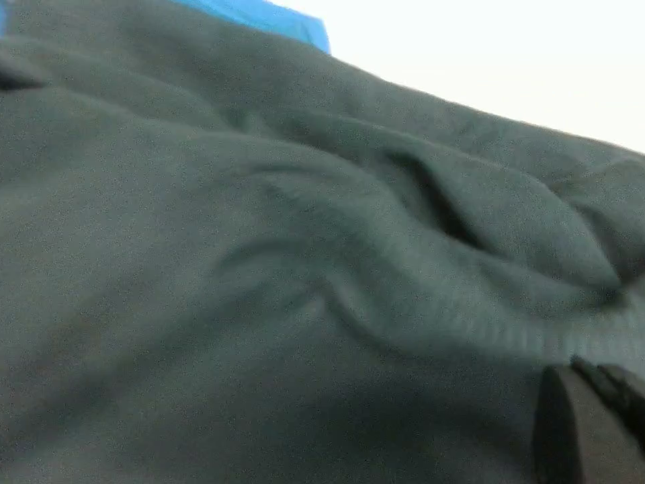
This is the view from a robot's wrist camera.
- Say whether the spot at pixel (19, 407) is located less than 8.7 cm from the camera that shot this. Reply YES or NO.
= NO
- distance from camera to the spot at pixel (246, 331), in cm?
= 17.4
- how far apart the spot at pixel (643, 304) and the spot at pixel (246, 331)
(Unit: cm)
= 11.5
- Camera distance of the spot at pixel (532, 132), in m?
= 0.210
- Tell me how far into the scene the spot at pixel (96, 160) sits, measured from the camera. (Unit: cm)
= 18.8
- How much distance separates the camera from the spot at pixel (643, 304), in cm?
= 17.1
